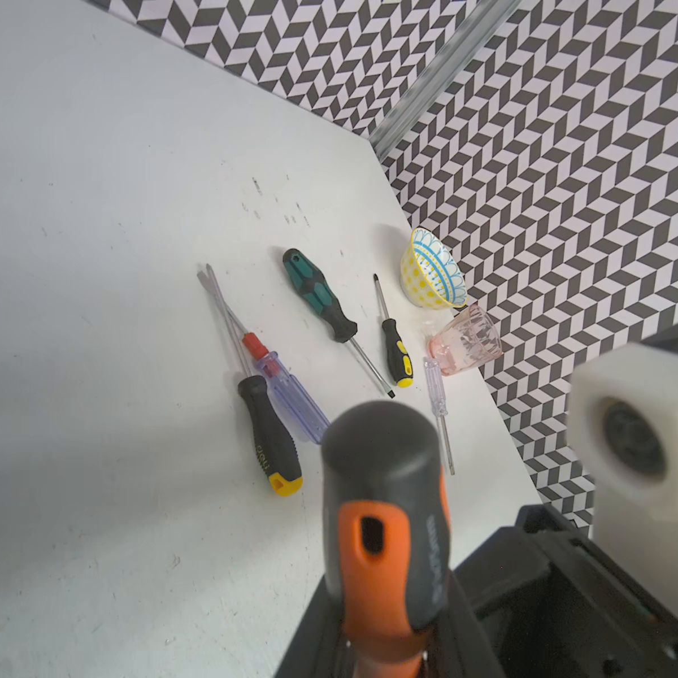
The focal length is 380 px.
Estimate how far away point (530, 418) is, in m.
0.664
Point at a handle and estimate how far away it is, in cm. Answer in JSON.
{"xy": [274, 446], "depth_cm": 28.1}
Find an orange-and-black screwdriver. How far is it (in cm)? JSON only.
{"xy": [387, 512], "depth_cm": 6.9}
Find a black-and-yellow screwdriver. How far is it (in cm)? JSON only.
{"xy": [399, 363], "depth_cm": 44.7}
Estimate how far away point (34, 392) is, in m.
0.212
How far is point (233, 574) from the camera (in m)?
0.246
